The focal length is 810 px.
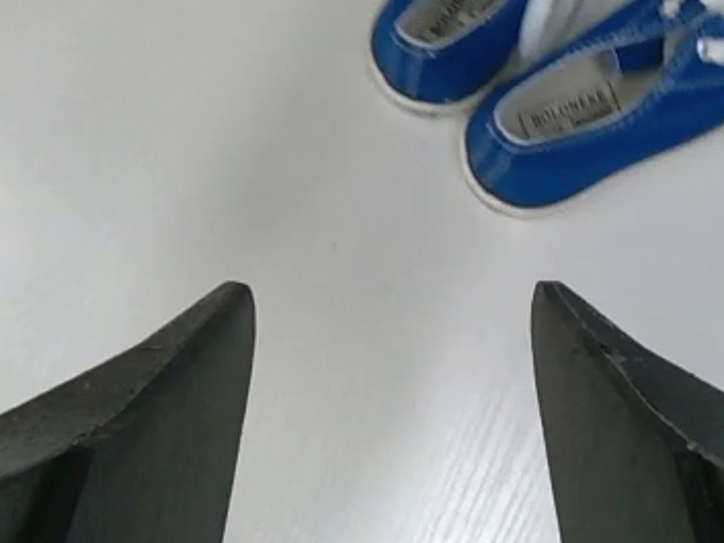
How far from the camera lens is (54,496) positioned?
6.7 centimetres

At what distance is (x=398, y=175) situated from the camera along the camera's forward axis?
0.398 m

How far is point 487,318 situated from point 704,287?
108 millimetres

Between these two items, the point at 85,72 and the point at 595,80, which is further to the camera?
the point at 85,72

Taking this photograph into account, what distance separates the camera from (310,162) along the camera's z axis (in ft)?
1.316

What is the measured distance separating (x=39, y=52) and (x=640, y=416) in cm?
40.3

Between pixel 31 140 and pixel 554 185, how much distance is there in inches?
10.23

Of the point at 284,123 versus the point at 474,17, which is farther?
the point at 284,123

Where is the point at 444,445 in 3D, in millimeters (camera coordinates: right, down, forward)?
(39, 81, 385)

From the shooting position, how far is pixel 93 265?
0.402 m

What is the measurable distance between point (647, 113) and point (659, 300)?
0.098 m

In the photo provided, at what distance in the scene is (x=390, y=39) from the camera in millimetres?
334

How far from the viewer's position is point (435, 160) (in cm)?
39.8

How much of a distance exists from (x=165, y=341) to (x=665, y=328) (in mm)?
322

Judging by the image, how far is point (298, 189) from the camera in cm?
40.0

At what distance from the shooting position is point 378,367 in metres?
0.390

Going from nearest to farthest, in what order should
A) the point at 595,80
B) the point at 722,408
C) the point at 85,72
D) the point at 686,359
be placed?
1. the point at 722,408
2. the point at 595,80
3. the point at 686,359
4. the point at 85,72

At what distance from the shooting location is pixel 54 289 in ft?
1.317

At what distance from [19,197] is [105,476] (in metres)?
0.365

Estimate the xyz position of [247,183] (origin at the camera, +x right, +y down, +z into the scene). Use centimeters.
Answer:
(-5.7, -4.4, 40.2)

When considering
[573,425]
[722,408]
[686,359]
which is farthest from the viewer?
[686,359]

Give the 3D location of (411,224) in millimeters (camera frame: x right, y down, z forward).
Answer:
(25, -24, 396)

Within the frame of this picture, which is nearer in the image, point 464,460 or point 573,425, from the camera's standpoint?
point 573,425
